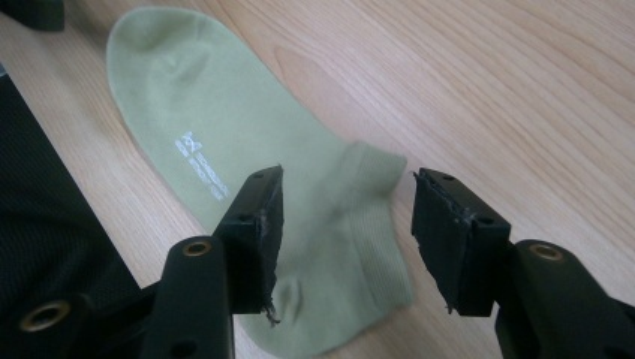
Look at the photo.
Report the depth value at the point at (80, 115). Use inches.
Its depth is about 6.9 inches.

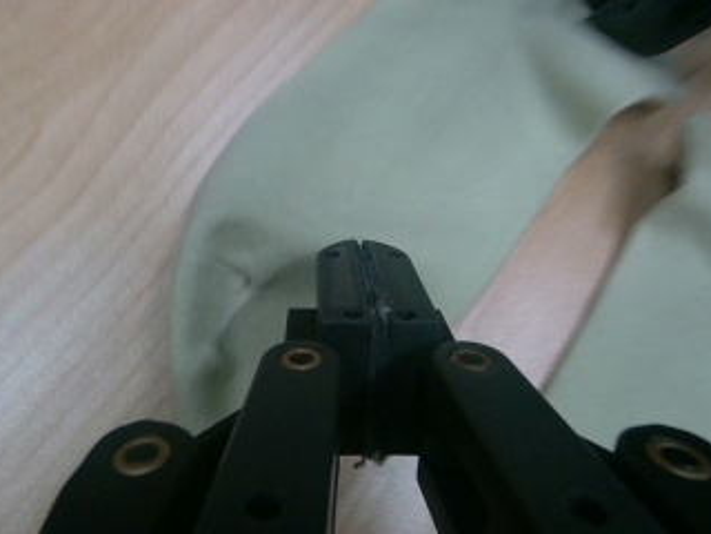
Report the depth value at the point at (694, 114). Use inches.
Its depth is about 6.4 inches.

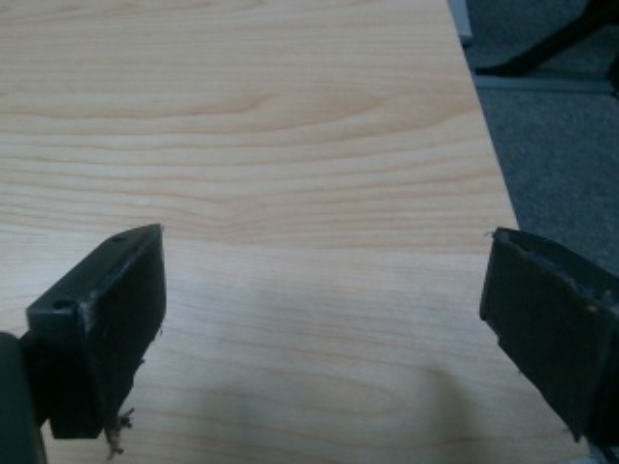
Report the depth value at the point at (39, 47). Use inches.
Its depth is about 9.0 inches.

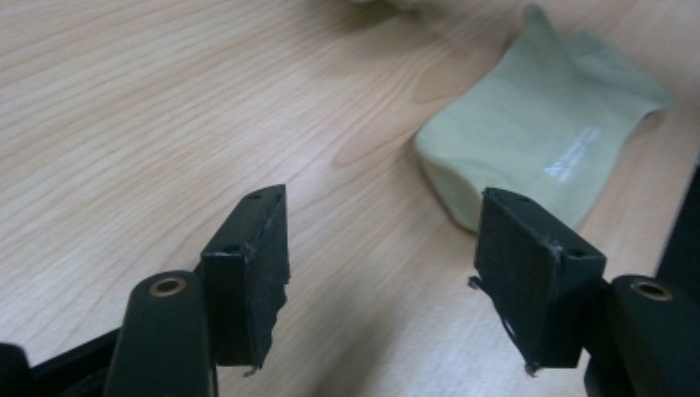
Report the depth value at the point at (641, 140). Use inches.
Its depth is about 8.2 inches.

